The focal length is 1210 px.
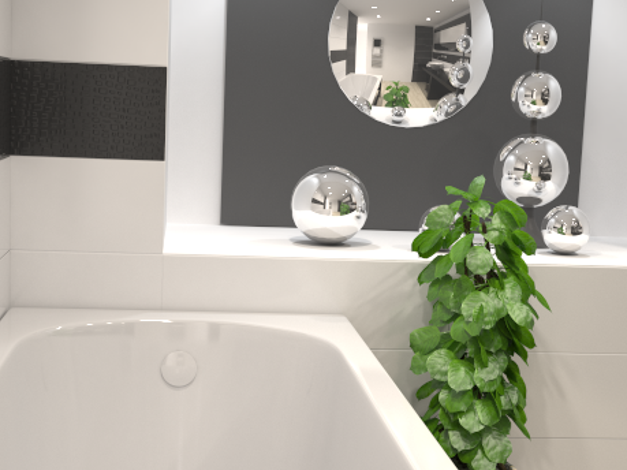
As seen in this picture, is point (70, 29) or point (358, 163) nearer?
point (70, 29)

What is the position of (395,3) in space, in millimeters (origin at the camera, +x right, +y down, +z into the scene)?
(298, -840, 4423)

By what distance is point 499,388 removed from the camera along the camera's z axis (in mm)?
3478

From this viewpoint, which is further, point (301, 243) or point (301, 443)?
point (301, 243)

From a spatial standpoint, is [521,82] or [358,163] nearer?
[521,82]

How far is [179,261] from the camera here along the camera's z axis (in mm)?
3666

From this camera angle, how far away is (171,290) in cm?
367

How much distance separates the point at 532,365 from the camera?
3824 mm

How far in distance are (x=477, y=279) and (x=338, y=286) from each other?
1.44ft

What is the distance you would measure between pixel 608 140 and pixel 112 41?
6.66 ft

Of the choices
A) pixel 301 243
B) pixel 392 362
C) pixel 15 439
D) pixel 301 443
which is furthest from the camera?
pixel 301 243

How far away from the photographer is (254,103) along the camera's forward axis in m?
4.45

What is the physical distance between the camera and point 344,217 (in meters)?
3.93

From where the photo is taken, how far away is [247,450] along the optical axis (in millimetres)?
3503

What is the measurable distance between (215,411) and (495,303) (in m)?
0.87

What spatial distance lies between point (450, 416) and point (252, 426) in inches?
22.6

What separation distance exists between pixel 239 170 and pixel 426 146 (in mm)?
705

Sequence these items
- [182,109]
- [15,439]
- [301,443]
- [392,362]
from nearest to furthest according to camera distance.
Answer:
[15,439], [301,443], [392,362], [182,109]

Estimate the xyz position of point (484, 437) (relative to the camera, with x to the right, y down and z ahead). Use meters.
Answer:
(0.49, 0.58, 3.43)

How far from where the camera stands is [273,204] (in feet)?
14.8

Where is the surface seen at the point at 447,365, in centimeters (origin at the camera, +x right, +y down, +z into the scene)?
(38, 37, 345)

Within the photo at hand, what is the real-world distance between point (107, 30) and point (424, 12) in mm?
1343

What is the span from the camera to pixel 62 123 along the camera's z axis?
141 inches
